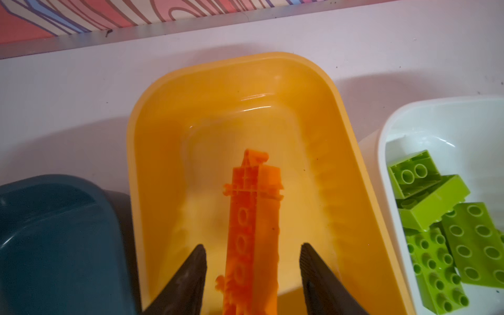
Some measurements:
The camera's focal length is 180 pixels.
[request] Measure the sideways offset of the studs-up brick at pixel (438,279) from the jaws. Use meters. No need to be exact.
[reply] Right: 0.17 meters.
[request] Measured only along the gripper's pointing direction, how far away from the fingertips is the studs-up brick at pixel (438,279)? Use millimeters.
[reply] 30 millimeters.
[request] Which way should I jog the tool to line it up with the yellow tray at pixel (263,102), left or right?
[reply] Right.
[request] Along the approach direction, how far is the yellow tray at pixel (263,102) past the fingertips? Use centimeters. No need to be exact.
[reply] 14 centimeters.
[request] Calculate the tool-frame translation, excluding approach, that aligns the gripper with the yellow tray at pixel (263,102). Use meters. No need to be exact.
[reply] Right: 0.01 meters / up: 0.05 meters.
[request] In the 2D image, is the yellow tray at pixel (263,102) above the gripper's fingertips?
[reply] Yes.
